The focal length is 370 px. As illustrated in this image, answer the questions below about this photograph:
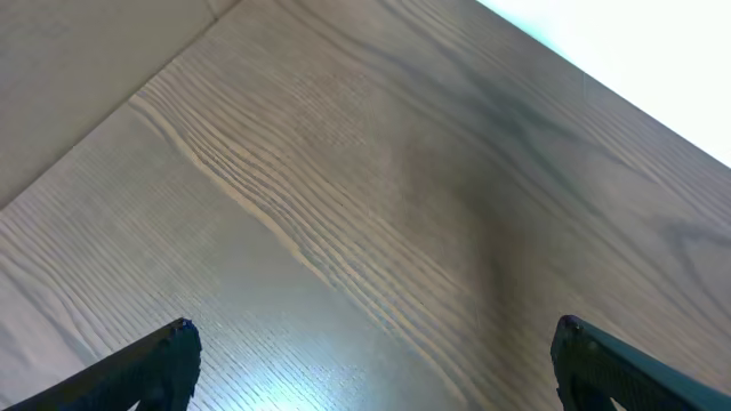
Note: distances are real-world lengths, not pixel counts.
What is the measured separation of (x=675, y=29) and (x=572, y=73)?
0.102 m

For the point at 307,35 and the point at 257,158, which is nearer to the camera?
the point at 257,158

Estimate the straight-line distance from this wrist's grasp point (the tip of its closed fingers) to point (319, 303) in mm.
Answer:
261

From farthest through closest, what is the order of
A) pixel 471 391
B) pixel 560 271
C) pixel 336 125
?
pixel 336 125
pixel 560 271
pixel 471 391

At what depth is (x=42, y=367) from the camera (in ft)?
1.079

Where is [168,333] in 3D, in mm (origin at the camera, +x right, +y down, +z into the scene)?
(-45, 29, 83)

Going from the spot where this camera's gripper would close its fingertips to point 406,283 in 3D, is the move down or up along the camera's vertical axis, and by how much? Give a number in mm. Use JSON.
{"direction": "down", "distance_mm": 39}

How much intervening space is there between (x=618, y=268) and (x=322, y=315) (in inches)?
11.30

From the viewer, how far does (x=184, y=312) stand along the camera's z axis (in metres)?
0.343

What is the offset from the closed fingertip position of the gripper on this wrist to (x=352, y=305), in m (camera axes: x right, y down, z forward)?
(-0.014, 0.058, 0.250)

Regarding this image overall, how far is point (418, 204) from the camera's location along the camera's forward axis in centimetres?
37.2

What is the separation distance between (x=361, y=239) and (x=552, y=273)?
0.186 meters

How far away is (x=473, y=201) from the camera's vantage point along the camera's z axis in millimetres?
373

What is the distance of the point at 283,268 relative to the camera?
35.4 centimetres

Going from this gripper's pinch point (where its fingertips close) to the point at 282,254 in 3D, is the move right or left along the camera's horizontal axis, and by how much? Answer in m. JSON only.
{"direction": "left", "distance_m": 0.082}

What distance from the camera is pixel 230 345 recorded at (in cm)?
33.5

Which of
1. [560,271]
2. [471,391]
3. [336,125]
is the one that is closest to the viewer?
[471,391]

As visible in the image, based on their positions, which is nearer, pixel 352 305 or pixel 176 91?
pixel 352 305

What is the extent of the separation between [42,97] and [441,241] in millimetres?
403

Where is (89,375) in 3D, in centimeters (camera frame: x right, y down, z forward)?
(-4.9, 3.0, 6.5)

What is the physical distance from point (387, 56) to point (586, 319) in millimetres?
338

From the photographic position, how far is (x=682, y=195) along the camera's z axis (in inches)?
14.75

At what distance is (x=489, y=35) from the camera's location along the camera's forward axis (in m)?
0.426

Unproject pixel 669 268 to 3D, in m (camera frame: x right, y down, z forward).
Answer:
(0.292, 0.060, 0.355)

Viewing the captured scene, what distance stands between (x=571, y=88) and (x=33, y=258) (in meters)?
0.580

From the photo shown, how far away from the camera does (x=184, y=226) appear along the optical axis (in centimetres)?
36.5
